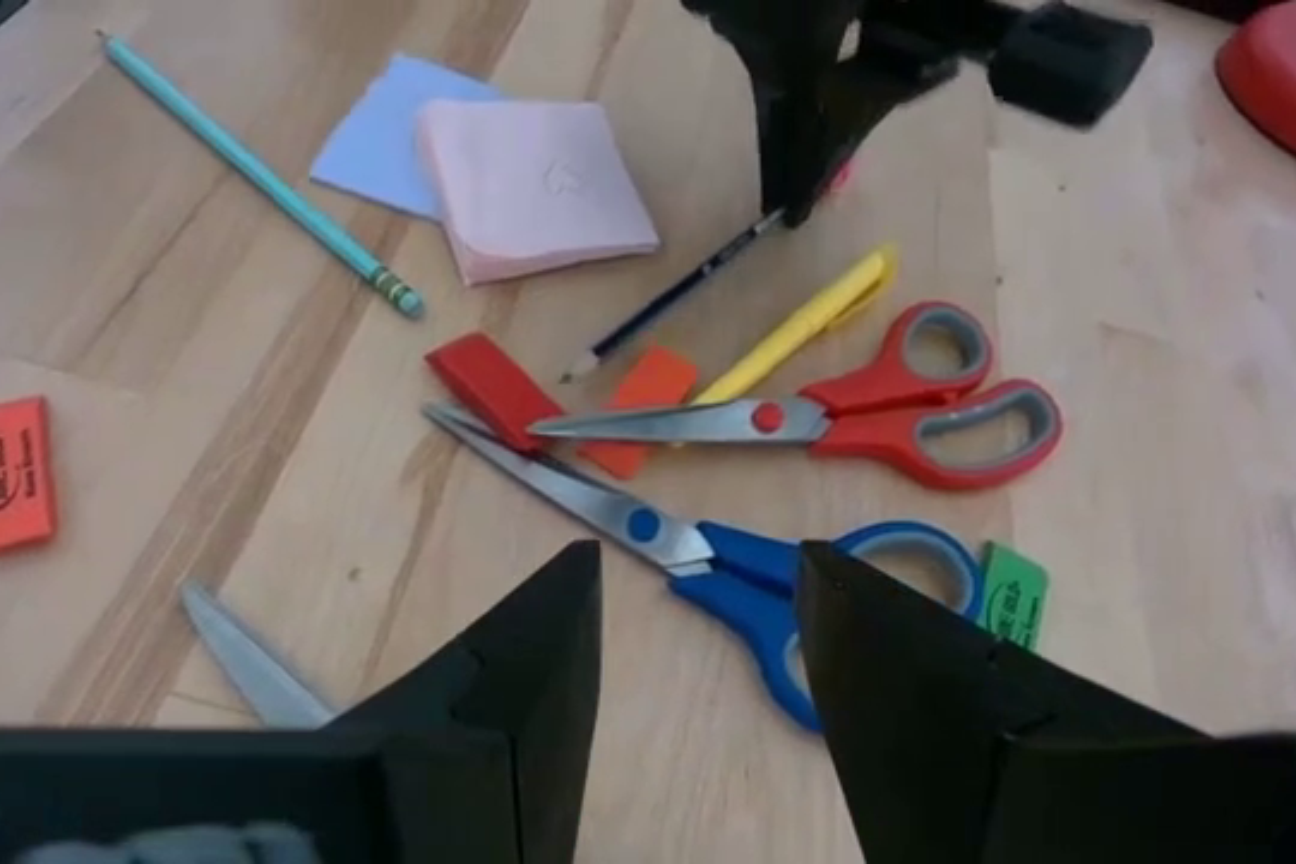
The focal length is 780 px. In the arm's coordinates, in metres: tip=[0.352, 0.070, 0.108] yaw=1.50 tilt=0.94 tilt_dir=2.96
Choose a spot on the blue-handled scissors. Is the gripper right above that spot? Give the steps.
Blue-handled scissors: at (728, 567)
Spot straight below the gripper: (596, 743)
Offset right in the picture ≈ 0.039 m
Offset up in the picture ≈ 0.050 m
Picture right, in the arm's axes = (cos(yaw), sin(yaw)) = (cos(1.50), sin(1.50)) = (0.071, 0.997)
Picture up, in the arm's axes = (-sin(yaw), cos(yaw)) = (-0.997, 0.071)
Move = offset right * picture right + offset up * picture up = 0.039 * (0.071, 0.997) + 0.050 * (-0.997, 0.071) = (-0.047, 0.042) m
Goal = tip + move = (0.352, 0.070) + (-0.047, 0.042) = (0.305, 0.112) m
Distance to move = sqrt((-0.047)^2 + 0.042^2) = 0.063 m
Lined up (within 0.02 m)? 0.063 >= 0.02, so no
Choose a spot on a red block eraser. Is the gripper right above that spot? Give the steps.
Red block eraser: at (8, 517)
Spot straight below the gripper: (596, 743)
Offset right in the picture ≈ -0.160 m
Offset up in the picture ≈ 0.050 m
Picture right, in the arm's axes = (cos(yaw), sin(yaw)) = (cos(1.50), sin(1.50)) = (0.071, 0.997)
Picture up, in the arm's axes = (-sin(yaw), cos(yaw)) = (-0.997, 0.071)
Move = offset right * picture right + offset up * picture up = -0.160 * (0.071, 0.997) + 0.050 * (-0.997, 0.071) = (-0.061, -0.156) m
Goal = tip + move = (0.352, 0.070) + (-0.061, -0.156) = (0.291, -0.086) m
Distance to move = sqrt((-0.061)^2 + (-0.156)^2) = 0.168 m
Lined up (within 0.02 m)? 0.168 >= 0.02, so no
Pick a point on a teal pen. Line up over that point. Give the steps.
Teal pen: at (318, 224)
Spot straight below the gripper: (596, 743)
Offset right in the picture ≈ -0.104 m
Offset up in the picture ≈ 0.168 m
Picture right, in the arm's axes = (cos(yaw), sin(yaw)) = (cos(1.50), sin(1.50)) = (0.071, 0.997)
Picture up, in the arm's axes = (-sin(yaw), cos(yaw)) = (-0.997, 0.071)
Move = offset right * picture right + offset up * picture up = -0.104 * (0.071, 0.997) + 0.168 * (-0.997, 0.071) = (-0.175, -0.092) m
Goal = tip + move = (0.352, 0.070) + (-0.175, -0.092) = (0.177, -0.022) m
Distance to move = sqrt((-0.175)^2 + (-0.092)^2) = 0.198 m
Already lined up (within 0.02 m)? 0.198 >= 0.02, so no
